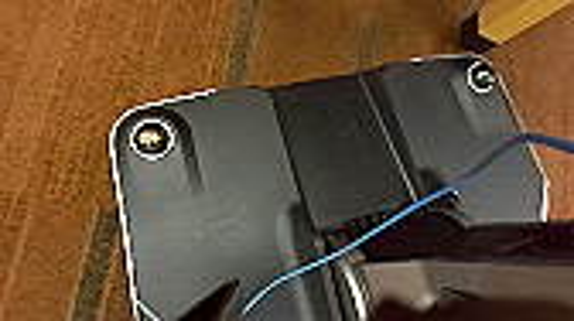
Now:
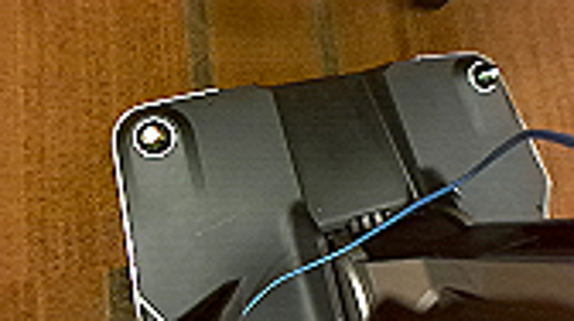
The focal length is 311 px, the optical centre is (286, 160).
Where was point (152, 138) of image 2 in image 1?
moved
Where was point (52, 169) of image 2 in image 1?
[77, 99]
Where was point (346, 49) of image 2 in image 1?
hidden
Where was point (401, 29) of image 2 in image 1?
hidden
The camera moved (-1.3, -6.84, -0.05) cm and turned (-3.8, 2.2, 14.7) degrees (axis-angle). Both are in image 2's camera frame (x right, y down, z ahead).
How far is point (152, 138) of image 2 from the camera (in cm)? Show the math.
Same point in image 1: it moved, so can't triangulate
Depth by eye: about 40.4 cm
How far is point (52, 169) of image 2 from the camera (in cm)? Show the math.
Same point in image 1: (77, 99)
Lens distortion: small
Without the rotation = (77, 99) rotated by (3.8, -2.2, -14.7) degrees = (45, 135)
Shift in y = 135 - 169 = -34 px
Pixels from centre = 135 - 160 = -25 px
Depth = (focal length * move down - pixels from centre * move ahead) / shift = (311 * (-6.84) - (-25) * (-0.05)) / (-34) = (-2127.24 - 1.25) / (-34) = -2128.49 / (-34) = 62.6 cm
